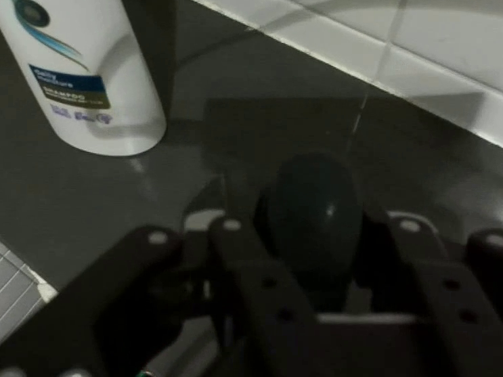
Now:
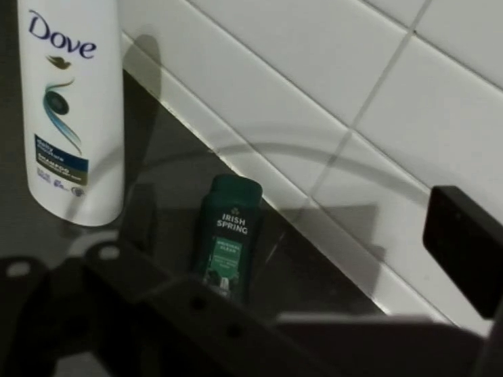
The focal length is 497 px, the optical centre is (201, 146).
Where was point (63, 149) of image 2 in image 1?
[66, 71]
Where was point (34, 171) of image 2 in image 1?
[49, 110]
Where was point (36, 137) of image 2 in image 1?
[32, 66]
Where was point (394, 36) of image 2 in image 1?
out of view
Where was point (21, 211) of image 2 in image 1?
[55, 159]
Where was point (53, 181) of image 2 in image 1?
[73, 115]
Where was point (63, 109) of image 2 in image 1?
[43, 19]
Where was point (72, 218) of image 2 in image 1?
[114, 151]
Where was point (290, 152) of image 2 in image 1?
out of view
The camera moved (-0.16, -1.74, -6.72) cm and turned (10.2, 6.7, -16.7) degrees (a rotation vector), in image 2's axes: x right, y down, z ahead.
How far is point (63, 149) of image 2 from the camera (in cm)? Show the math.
In image 1: (66, 71)
Lens distortion: small
With the camera's turn undone = (66, 71) rotated by (-10.2, -6.7, 16.7) degrees = (20, 113)
Parallax in x = 20 − 63 = -43 px
Pixels from centre = 20 − 201 = -181 px
Depth = (focal length × move right − pixels from centre × move ahead) / parallax = (497 × (-0.16) − (-181) × (-6.72)) / (-43) = (-79.52 − 1216.32) / (-43) = -1295.84 / (-43) = 30.1 cm
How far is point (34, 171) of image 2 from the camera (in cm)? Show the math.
In image 1: (49, 110)
Lens distortion: small
With the camera's turn undone = (49, 110) rotated by (-10.2, -6.7, 16.7) degrees = (-11, 145)
Parallax in x = -11 − 34 = -45 px
Pixels from centre = -11 − 201 = -212 px
Depth = (focal length × move right − pixels from centre × move ahead) / parallax = (497 × (-0.16) − (-212) × (-6.72)) / (-45) = (-79.52 − 1424.64) / (-45) = -1504.16 / (-45) = 33.4 cm
